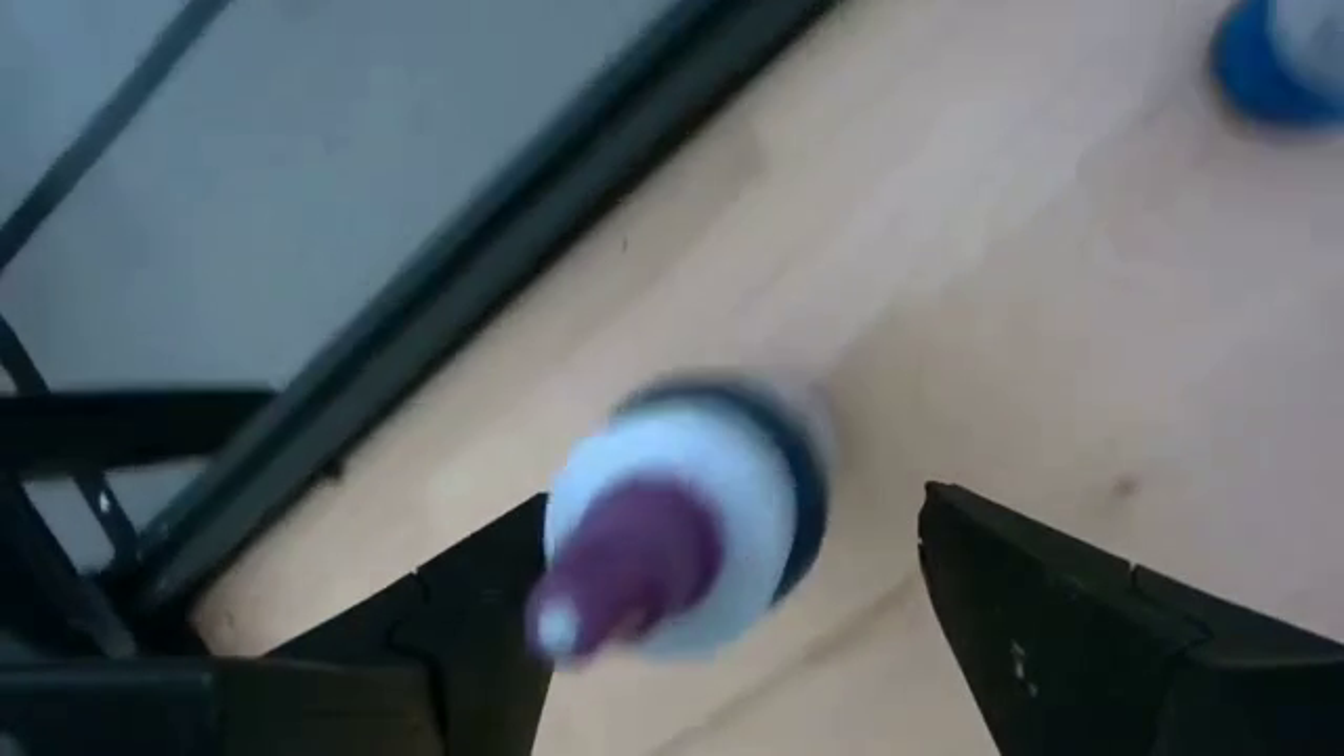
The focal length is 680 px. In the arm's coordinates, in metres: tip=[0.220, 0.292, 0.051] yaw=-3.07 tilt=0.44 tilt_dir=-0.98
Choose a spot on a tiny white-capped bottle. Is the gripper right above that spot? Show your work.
Tiny white-capped bottle: at (687, 490)
Where the gripper would land: (740, 503)
Error right in the picture ≈ 0.001 m
Error up in the picture ≈ 0.008 m
Picture right, in the arm's axes = (cos(yaw), sin(yaw)) = (cos(-3.07), sin(-3.07)) = (-0.997, -0.072)
Picture up, in the arm's axes = (-sin(yaw), cos(yaw)) = (0.072, -0.997)
Move = error right · picture right + error up · picture up = 0.001 · (-0.997, -0.072) + 0.008 · (0.072, -0.997) = (0.000, -0.008) m
Goal = tip + move = (0.220, 0.292) + (0.000, -0.008) = (0.220, 0.284) m
Distance to move = √(0.000² + (-0.008)²) = 0.008 m
Lined up (within 0.02 m)? 0.008 < 0.02, so yes
